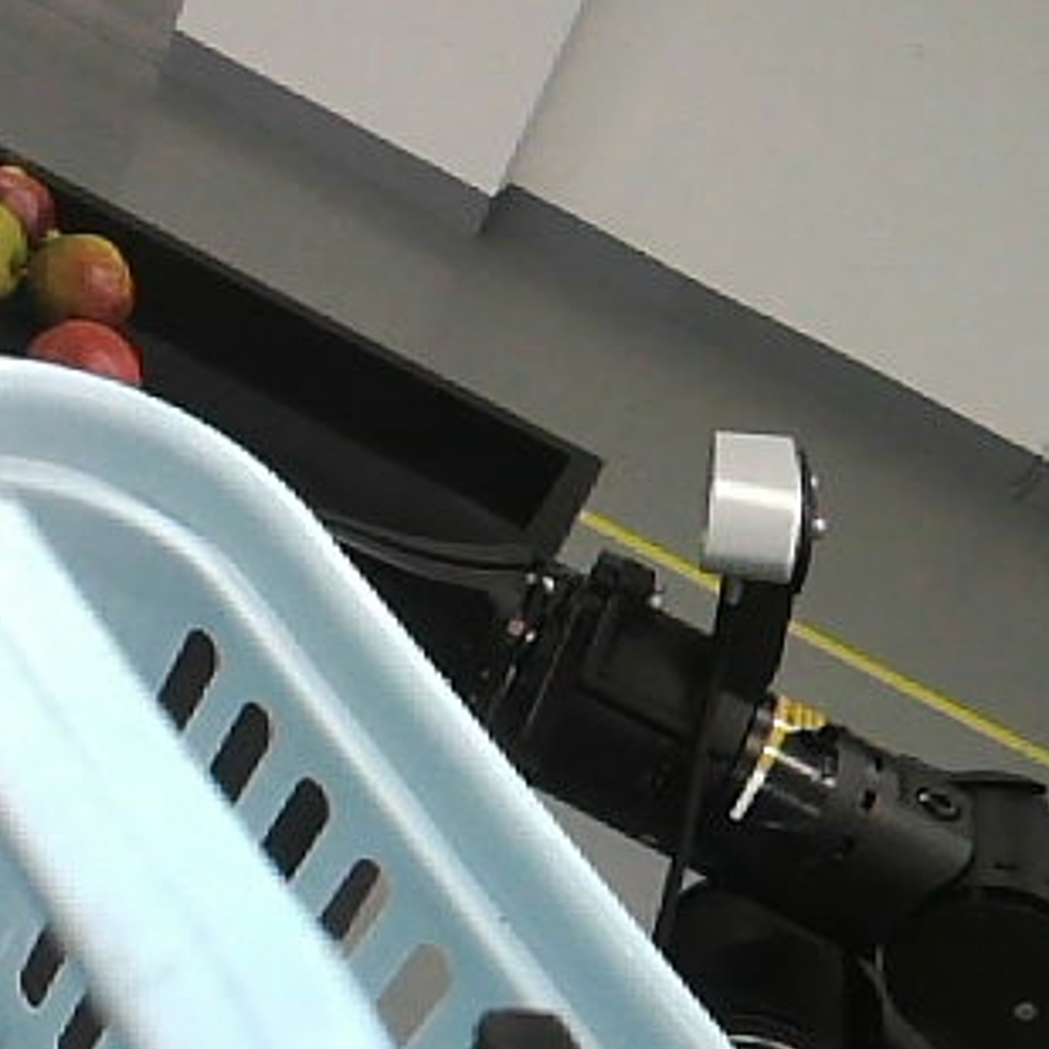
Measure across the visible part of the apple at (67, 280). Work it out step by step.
Real size ~ 7.1 cm
Edges: (28, 280), (130, 280)
Size in pixels = 130 - 28 = 102 px
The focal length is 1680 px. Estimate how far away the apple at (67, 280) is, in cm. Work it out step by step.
Depth = focal length * real size / size in pixels = 1680 * 7.1 / 102 = 116.9 cm
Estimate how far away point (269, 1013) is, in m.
0.089
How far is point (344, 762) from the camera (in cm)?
25.3
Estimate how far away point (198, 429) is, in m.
0.268
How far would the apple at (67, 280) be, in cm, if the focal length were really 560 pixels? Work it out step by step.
Depth = focal length * real size / size in pixels = 560 * 7.1 / 102 = 39.0 cm
